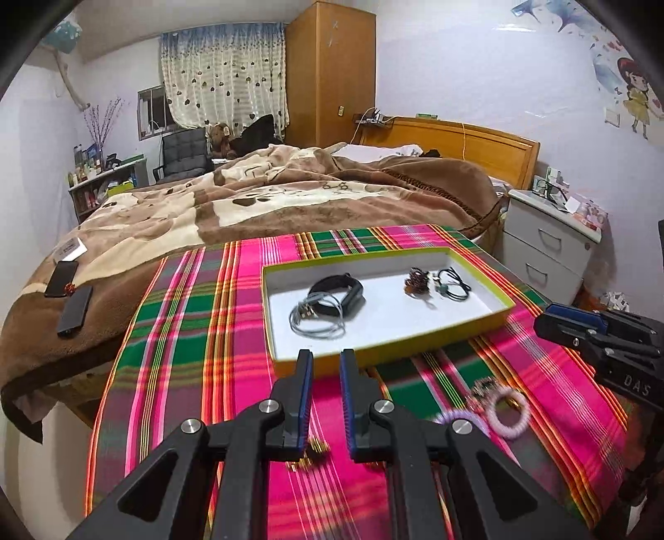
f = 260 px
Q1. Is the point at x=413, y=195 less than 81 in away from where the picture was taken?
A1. Yes

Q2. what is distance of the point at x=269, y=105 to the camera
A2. Close to 205.7 cm.

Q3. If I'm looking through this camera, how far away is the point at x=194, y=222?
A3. Around 66.8 cm.

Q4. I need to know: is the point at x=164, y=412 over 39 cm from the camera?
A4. No

